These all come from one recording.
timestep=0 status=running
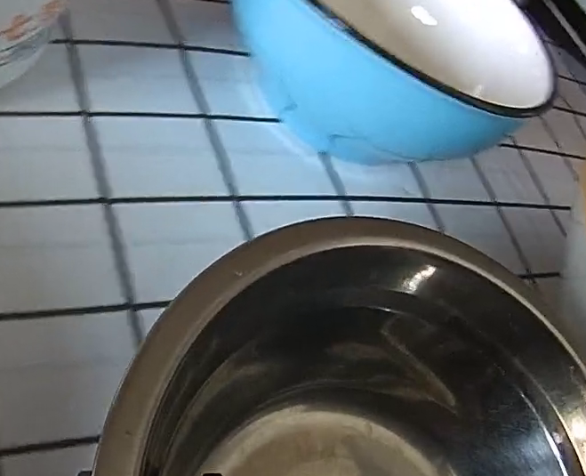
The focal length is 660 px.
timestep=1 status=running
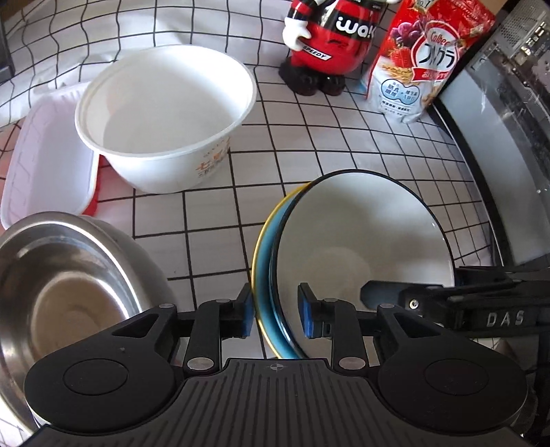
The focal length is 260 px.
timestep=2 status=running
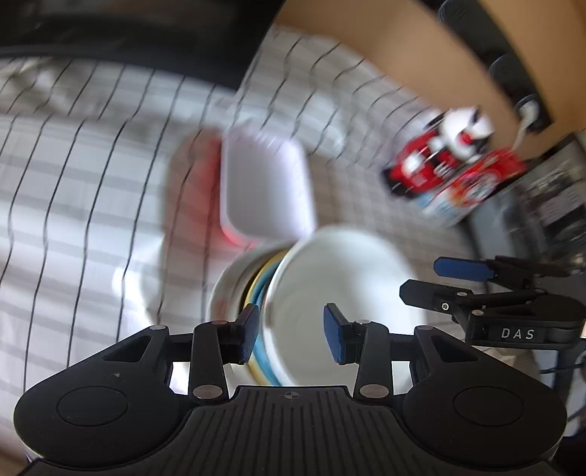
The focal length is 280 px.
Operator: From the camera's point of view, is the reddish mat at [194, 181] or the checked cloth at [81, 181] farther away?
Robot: the reddish mat
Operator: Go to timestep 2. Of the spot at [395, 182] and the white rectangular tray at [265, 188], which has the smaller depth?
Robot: the white rectangular tray at [265, 188]
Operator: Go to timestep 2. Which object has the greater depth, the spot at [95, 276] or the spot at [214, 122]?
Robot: the spot at [214, 122]
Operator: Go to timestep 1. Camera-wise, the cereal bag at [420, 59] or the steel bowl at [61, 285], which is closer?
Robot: the steel bowl
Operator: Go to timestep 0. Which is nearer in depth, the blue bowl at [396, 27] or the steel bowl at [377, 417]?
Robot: the steel bowl
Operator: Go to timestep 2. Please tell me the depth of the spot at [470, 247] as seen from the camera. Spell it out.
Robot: twenty-five inches
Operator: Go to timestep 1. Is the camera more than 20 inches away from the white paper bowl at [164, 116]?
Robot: no
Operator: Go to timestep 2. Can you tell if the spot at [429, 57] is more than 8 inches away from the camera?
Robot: yes
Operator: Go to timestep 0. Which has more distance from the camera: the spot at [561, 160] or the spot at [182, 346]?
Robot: the spot at [561, 160]
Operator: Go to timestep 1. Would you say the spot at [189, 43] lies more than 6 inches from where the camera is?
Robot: yes
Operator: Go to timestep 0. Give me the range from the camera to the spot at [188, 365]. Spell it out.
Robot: five inches
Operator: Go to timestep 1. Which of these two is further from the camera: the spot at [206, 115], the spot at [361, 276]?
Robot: the spot at [206, 115]
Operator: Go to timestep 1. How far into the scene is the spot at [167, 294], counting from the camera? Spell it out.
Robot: six inches
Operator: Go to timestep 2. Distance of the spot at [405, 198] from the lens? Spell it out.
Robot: twenty-two inches
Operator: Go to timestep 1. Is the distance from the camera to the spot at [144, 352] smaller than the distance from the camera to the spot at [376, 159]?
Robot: yes
